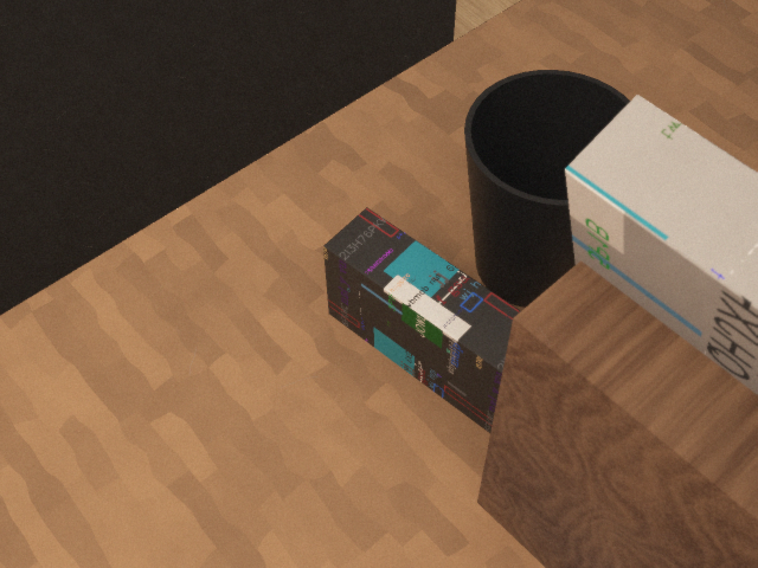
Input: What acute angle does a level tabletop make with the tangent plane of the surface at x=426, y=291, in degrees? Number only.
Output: 0
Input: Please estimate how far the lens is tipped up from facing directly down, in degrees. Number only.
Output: 35
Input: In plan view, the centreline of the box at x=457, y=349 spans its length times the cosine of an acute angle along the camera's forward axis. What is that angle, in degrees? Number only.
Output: 49
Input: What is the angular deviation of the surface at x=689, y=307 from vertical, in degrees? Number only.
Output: 17
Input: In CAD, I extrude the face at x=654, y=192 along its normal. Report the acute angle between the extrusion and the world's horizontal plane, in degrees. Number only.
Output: 73
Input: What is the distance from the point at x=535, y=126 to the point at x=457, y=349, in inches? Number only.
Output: 5
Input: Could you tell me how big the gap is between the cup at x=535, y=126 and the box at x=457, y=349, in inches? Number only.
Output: 1
